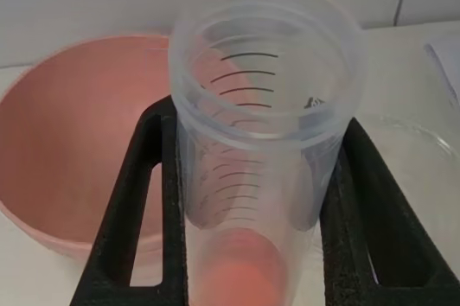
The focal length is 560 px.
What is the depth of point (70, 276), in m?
0.337
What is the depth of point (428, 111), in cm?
39.0
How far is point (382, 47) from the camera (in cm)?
43.2
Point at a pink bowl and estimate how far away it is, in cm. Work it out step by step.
Pixel: (66, 115)
Opposite edges: (18, 226), (113, 36)
Size in pixels = √((113 − 18)² + (226 − 36)²) = 212 px
Physical size ≈ 13.0 cm
Distance = focal length × physical size ÷ size in pixels = 560 × 13.0 ÷ 212 = 34.3 cm
